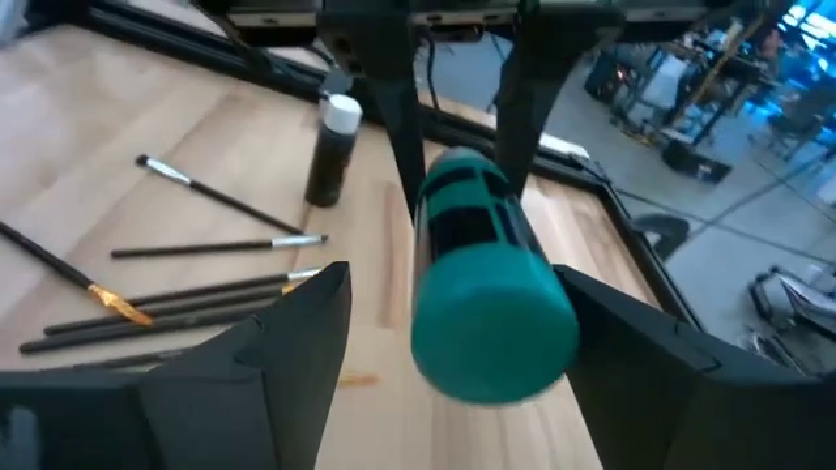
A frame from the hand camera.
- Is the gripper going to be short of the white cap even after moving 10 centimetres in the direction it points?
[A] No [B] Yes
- B
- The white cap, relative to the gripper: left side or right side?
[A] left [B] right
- A
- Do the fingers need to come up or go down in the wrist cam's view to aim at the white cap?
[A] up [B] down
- A
